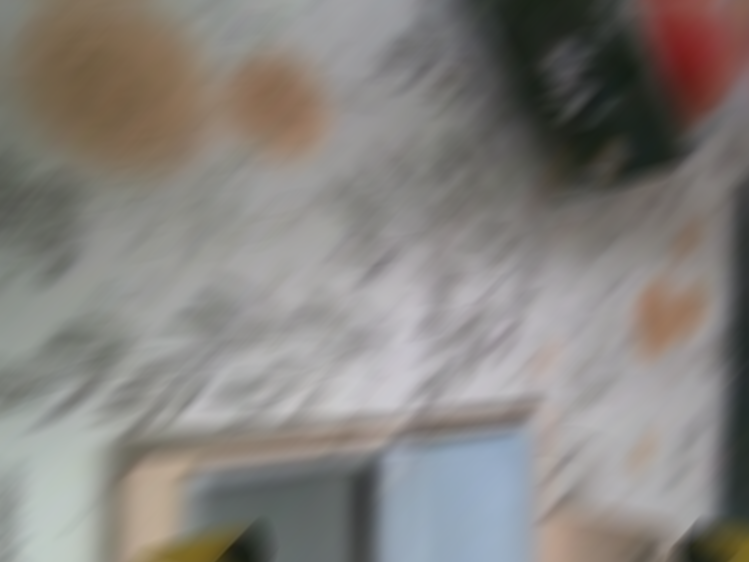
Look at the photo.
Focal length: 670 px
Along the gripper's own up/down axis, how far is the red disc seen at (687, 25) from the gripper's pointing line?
up by 6.3 cm
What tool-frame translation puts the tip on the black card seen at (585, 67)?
right by 3.9 cm; up by 4.9 cm; forward by 16.8 cm
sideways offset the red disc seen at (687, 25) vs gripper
right by 7.3 cm
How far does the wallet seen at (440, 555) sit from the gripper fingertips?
12.8 cm
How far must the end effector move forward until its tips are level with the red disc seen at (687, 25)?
17.3 cm
